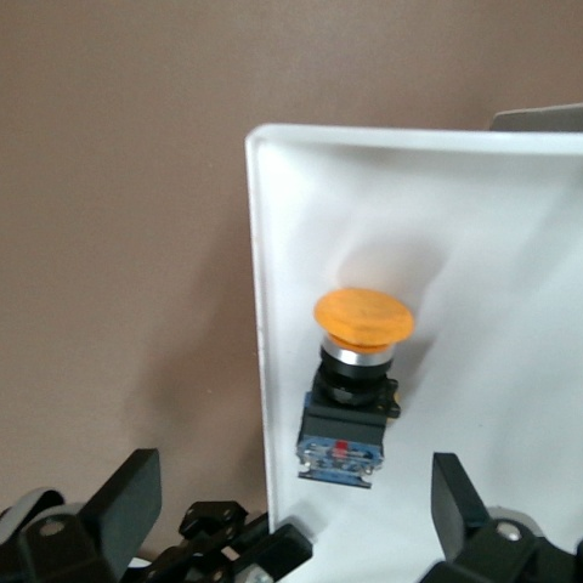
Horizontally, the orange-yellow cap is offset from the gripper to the right.
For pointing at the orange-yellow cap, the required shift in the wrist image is up.
